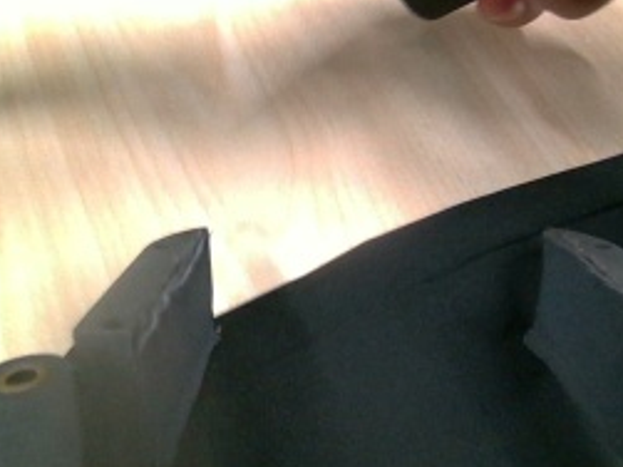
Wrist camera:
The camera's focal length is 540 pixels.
Question: Any idea how far point <614, 416> is from the shorts near <368, 356>? Answer in centimeters. Round it. Write numbers in words.
Answer: four centimetres

Question: is the shorts near <368, 356> further away than 7.6 centimetres from cam
Answer: yes

Question: What's the range from the camera to point <31, 170>? Answer in centimeters. Round it. Write numbers in words.
Answer: fourteen centimetres

Question: Let me know whether point <93, 26> is farther from the camera than 7.9 centimetres.
Answer: yes

Question: Compared with point <8, 344>, is point <614, 416> closer to the camera?
Answer: yes

Question: how far is point <582, 316> from point <31, 170> in real life
Answer in centimeters. Round it. Write numbers in words.
Answer: thirteen centimetres

